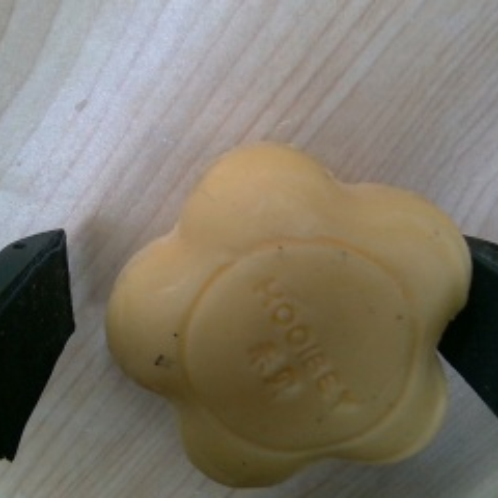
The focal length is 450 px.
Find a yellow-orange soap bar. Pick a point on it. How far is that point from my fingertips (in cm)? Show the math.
Where the fingertips would meet: at (241, 257), depth ≈ 11.2 cm
Yellow-orange soap bar: at (285, 306), depth ≈ 6.8 cm
Ahead = object depth - fingertip depth = 6.8 - 11.2 = -4.4 cm
Right of the fingertips ≈ 0.3 cm
Down from the fingertips ≈ 0.7 cm
Total distance = √(ahead² + right² + down²) = √((-4.4)² + 0.3² + 0.7²) = 4.5 cm
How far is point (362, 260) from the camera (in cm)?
6.8
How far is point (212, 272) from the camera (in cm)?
6.9
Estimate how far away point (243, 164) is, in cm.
7.0
